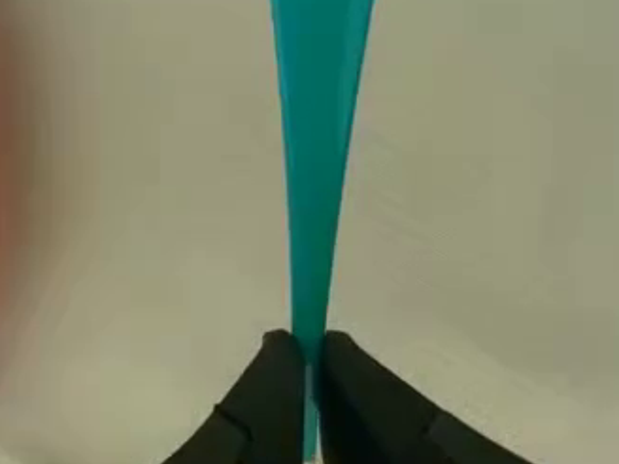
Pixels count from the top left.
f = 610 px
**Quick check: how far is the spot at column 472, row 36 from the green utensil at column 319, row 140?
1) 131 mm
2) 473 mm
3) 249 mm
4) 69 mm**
4

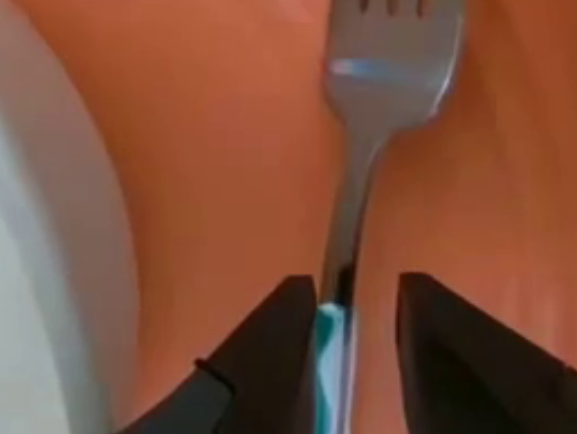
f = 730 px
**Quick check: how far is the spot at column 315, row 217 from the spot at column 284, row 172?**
9 mm.

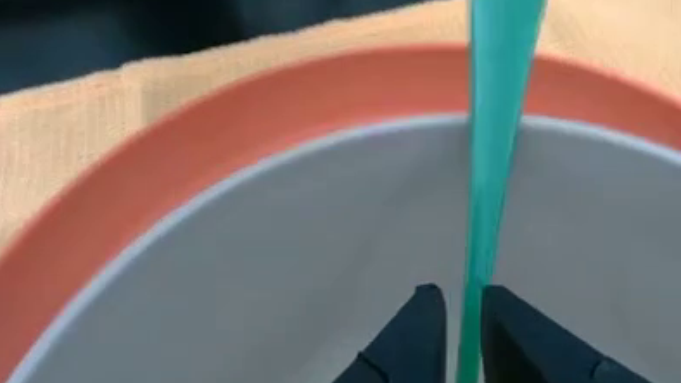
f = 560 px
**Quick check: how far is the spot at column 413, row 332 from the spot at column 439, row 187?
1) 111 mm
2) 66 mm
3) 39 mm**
2

